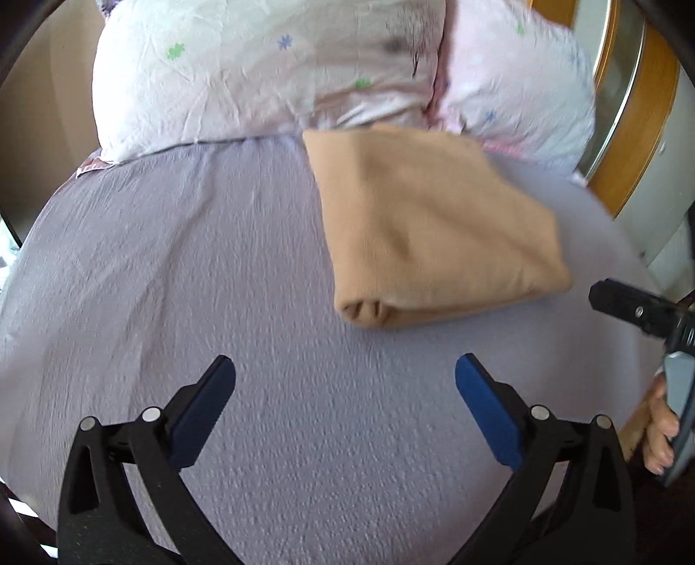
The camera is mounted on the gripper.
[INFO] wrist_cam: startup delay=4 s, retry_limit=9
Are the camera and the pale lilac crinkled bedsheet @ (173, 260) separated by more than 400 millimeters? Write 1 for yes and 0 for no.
0
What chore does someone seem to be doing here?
folding cloth on a bed
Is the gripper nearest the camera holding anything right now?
no, its jaws are empty
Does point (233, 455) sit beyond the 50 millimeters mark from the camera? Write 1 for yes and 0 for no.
1
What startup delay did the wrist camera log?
The logged startup delay was 4 s.
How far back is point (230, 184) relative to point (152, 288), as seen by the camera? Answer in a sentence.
The extra depth of point (230, 184) over point (152, 288) is 77 millimeters.
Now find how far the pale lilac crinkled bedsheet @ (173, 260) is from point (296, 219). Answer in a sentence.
The straight-line distance between point (296, 219) and the pale lilac crinkled bedsheet @ (173, 260) is 103 millimeters.
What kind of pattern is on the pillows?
small scattered colourful motifs
